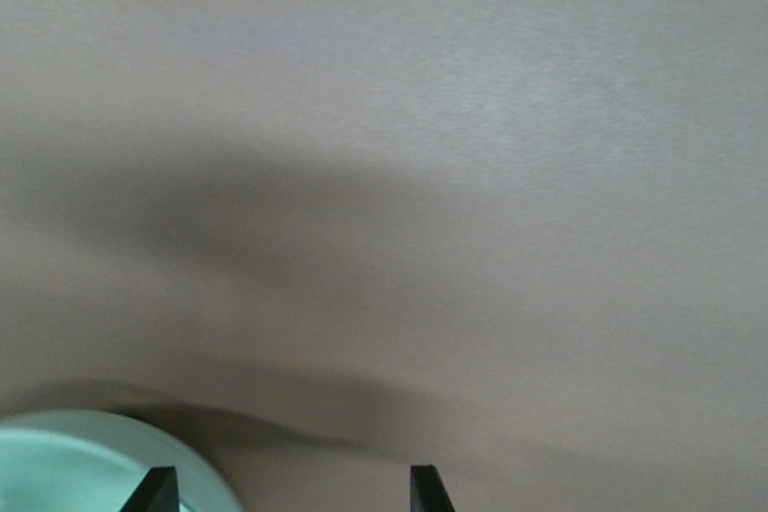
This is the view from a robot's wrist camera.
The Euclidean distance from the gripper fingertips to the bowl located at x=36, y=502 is 10.8 cm.
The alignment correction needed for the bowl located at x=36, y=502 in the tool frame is 9.9 cm left and 2.5 cm down.
